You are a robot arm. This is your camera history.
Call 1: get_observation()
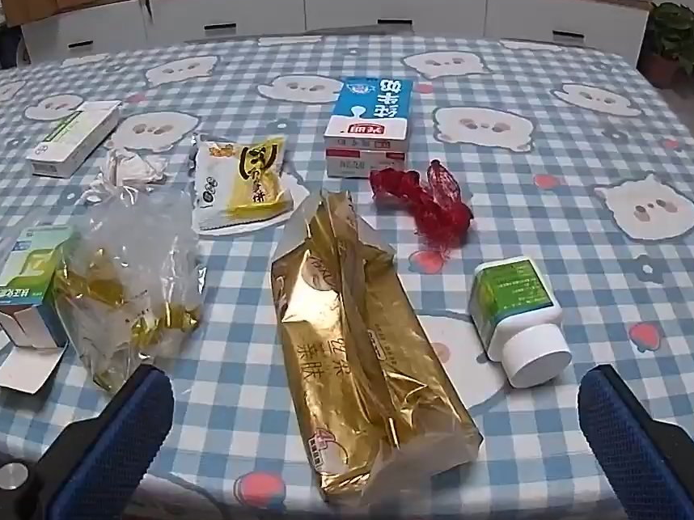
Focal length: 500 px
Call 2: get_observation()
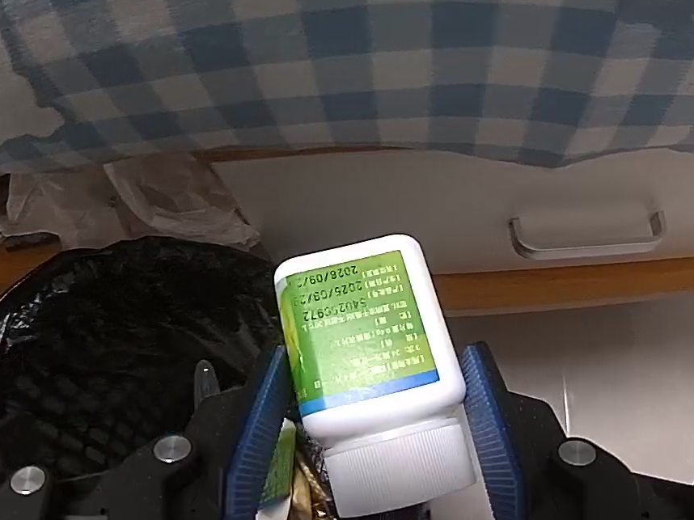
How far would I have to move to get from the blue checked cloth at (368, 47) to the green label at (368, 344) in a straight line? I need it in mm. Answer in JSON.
{"value_mm": 71}
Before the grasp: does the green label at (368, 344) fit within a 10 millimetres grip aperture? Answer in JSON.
{"value": false}
